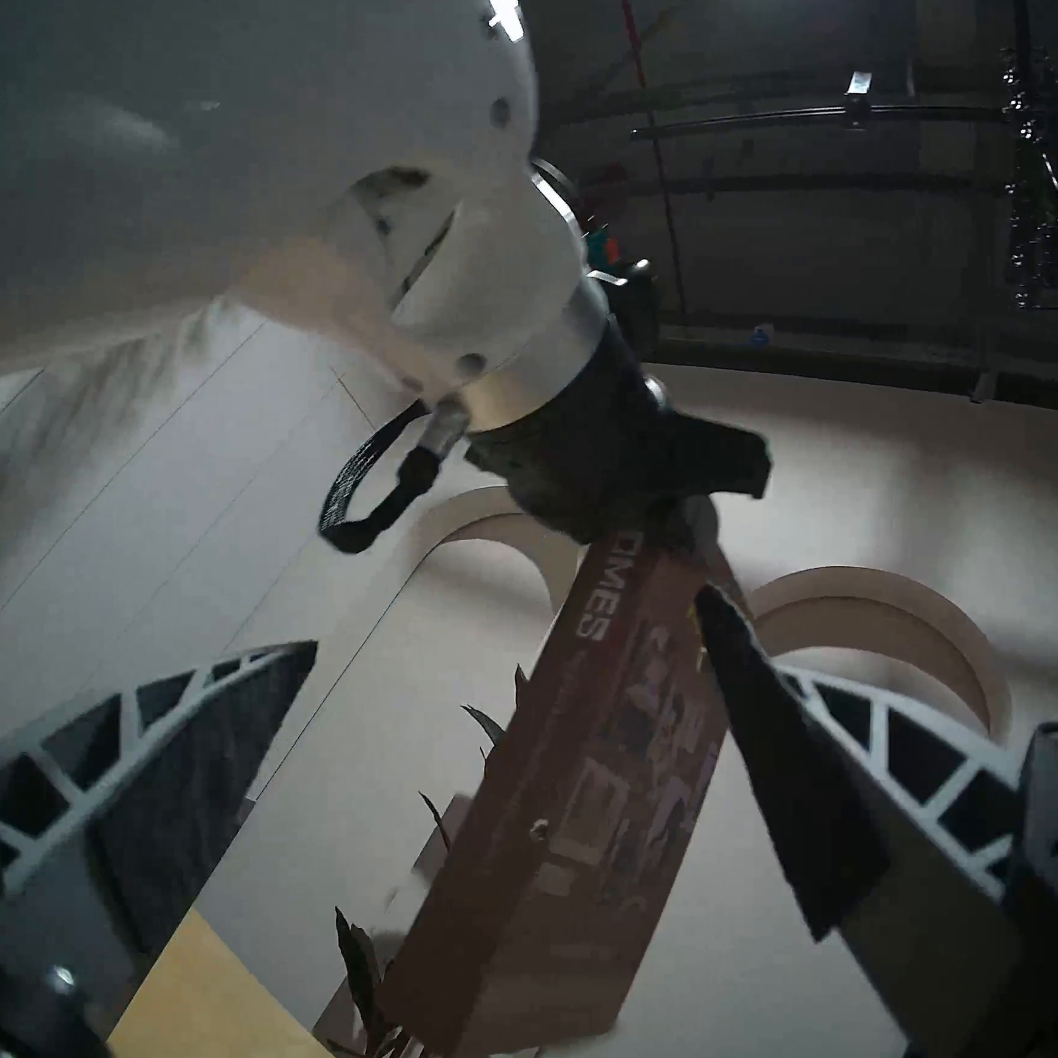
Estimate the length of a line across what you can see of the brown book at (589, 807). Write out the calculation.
Physical size ≈ 25.9 cm
Edge pixels: (473, 1055), (713, 544)
Apparent size = sqrt((713 - 473)^2 + (1055 - 544)^2) = 565 px
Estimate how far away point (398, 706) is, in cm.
211.3
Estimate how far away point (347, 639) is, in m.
2.280
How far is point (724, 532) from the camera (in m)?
1.903
